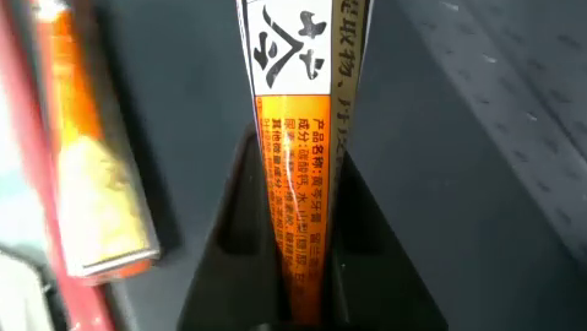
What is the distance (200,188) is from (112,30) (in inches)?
5.50

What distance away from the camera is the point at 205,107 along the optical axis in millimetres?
270

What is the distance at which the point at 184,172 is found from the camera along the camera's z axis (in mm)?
250

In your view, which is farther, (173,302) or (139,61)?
(139,61)

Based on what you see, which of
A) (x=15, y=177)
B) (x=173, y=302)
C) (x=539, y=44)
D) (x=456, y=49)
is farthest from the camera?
(x=15, y=177)

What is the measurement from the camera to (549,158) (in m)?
0.293

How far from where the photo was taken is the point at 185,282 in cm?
22.7

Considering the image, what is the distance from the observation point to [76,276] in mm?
172

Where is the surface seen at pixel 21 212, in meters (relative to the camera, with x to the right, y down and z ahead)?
(-0.722, 0.126, 1.016)

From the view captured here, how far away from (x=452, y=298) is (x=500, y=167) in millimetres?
108

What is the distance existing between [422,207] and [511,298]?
8.1 centimetres

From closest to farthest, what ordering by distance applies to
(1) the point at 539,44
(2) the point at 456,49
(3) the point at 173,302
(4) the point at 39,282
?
(3) the point at 173,302, (1) the point at 539,44, (2) the point at 456,49, (4) the point at 39,282

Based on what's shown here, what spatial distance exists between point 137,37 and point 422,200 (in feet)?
0.776

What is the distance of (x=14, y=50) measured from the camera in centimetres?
24.9

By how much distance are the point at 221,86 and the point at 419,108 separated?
15.5 centimetres

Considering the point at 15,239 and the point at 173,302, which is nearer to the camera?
the point at 173,302

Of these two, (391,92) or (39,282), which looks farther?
(39,282)

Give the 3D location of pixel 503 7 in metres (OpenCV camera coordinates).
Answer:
(0.143, -0.108, 0.282)

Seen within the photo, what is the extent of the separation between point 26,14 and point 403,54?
28.8cm

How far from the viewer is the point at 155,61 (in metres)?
0.277

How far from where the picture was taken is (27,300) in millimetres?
819

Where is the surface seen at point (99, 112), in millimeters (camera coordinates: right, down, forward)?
(-97, -27, 193)

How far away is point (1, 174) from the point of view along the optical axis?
102.8 cm
